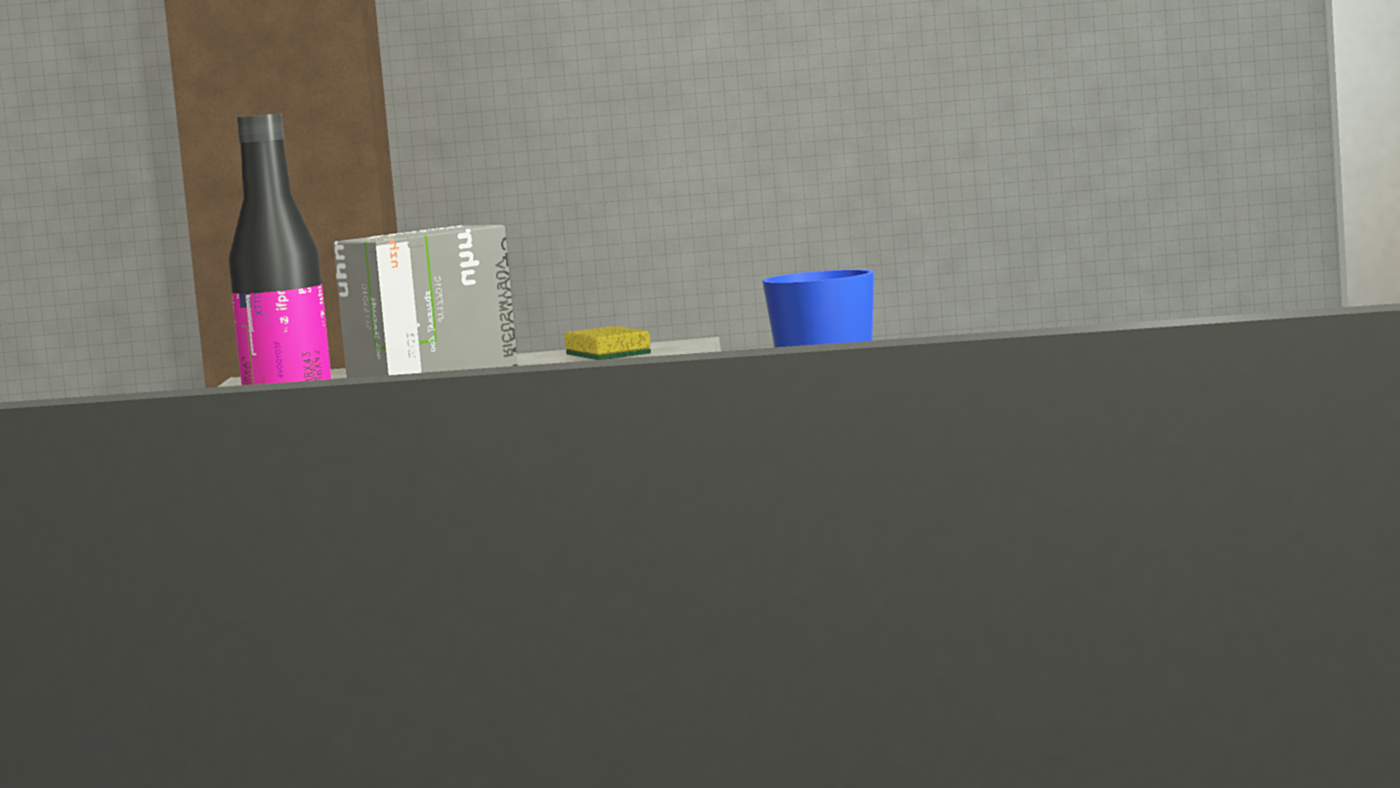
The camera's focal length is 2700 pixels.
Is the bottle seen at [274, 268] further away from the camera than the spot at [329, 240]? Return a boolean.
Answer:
False
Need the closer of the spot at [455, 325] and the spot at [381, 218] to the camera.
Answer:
spot at [455, 325]
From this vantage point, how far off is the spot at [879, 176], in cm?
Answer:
440
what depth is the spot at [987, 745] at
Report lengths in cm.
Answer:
87
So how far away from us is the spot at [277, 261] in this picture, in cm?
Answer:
178
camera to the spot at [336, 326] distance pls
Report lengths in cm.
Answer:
371
